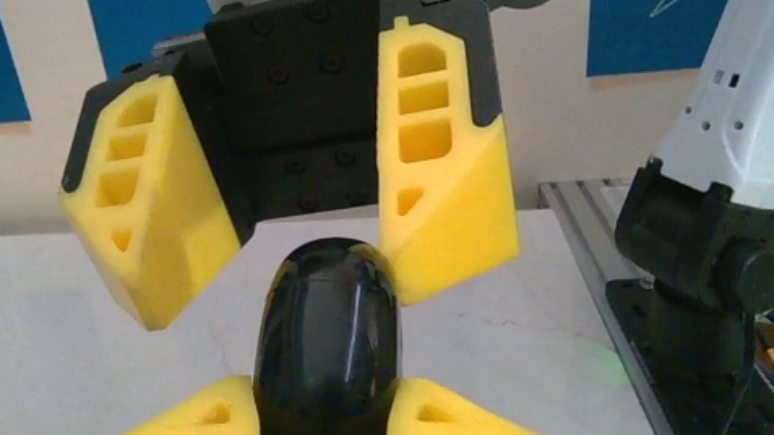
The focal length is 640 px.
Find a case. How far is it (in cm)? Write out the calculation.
Position in the image: (325, 362)
Edges: (255, 394), (389, 409)
Span in pixels = √((389 − 255)² + (409 − 394)²) = 135 px
Real span ≈ 1.7 cm
Distance = focal length × real span / span in pixels = 640 × 1.7 / 135 = 8.1 cm
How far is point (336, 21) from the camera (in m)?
0.171
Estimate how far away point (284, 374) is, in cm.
8.1
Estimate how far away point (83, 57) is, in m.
0.746
